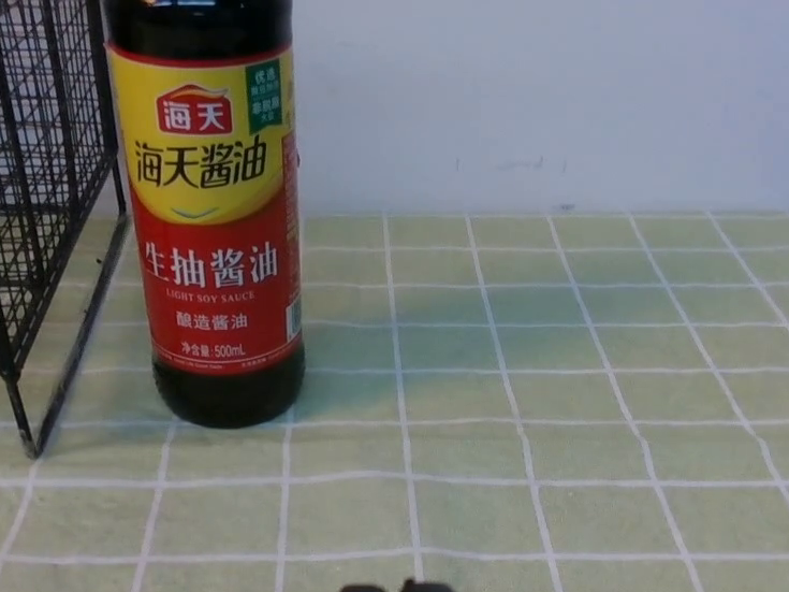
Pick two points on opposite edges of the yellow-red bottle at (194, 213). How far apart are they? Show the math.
Real size ≈ 5.7 cm
Endpoints: (135, 216), (296, 209)
Size in pixels = √((296 - 135)² + (216 - 209)²) = 161 px
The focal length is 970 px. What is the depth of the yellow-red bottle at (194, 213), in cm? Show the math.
Distance from the camera = focal length × real size / size in pixels = 970 × 5.7 / 161 = 34.3 cm
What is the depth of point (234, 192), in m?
0.330
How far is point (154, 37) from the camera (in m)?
0.294
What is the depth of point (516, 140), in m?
0.564
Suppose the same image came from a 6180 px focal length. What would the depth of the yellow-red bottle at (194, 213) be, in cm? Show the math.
Distance from the camera = focal length × real size / size in pixels = 6180 × 5.7 / 161 = 218.8 cm
